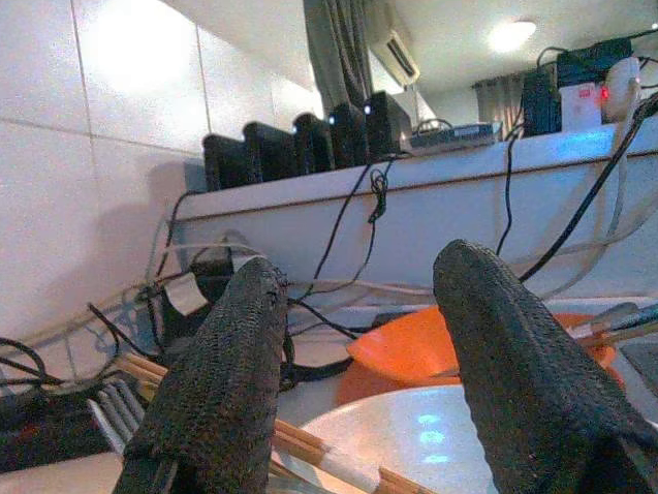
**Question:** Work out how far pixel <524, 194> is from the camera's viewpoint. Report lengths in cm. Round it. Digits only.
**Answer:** 51

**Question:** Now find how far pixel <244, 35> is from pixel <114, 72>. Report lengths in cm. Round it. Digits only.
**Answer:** 45

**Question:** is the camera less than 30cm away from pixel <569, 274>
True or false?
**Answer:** false

